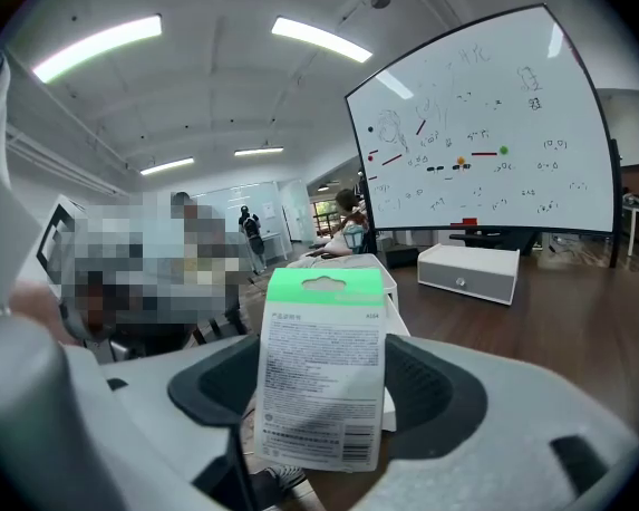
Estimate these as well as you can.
How much distance separates the camera from the small package near (321, 364)? approximately 3.1 in
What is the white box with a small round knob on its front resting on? It is resting on a brown wooden surface.
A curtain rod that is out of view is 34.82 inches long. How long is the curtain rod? 34.82 inches.
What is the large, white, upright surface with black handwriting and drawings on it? A whiteboard.
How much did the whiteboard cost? The photo doesn't show the whiteboard's price, so I can't tell.
At what distance from the camera does point (245, 184) appear? approximately 181.0 in
